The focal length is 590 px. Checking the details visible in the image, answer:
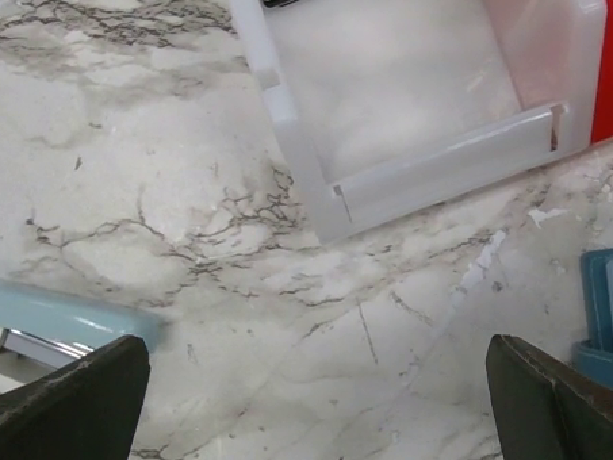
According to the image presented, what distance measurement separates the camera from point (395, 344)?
0.270m

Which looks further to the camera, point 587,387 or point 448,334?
point 448,334

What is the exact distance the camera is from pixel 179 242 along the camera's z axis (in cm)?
28.0

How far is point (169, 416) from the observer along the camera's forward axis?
0.276 m

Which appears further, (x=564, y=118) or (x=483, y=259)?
(x=483, y=259)

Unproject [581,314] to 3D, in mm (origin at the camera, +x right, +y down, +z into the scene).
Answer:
(129, 40, 265)

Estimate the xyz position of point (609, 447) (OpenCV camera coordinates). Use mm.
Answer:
(44, 31, 79)

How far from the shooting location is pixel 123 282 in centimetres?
28.1

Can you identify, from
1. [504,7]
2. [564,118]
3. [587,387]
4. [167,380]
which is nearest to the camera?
[587,387]

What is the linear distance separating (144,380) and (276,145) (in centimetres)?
15.5

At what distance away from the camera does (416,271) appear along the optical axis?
0.272 meters

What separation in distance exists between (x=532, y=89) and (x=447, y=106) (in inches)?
1.55

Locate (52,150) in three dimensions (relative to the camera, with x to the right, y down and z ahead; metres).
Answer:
(-0.119, -0.037, 0.287)

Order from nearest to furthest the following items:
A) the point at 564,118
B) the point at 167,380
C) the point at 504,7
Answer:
the point at 564,118 < the point at 504,7 < the point at 167,380

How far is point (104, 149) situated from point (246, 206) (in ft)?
0.236

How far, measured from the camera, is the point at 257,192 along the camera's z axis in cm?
27.9

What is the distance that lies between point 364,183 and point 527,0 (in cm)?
9.7

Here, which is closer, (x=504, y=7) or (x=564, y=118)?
(x=564, y=118)

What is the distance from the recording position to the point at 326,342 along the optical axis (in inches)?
10.74

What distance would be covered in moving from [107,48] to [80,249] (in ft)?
0.313

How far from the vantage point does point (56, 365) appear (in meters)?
0.256

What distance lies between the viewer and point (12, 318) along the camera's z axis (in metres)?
0.255

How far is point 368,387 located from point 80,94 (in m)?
0.193
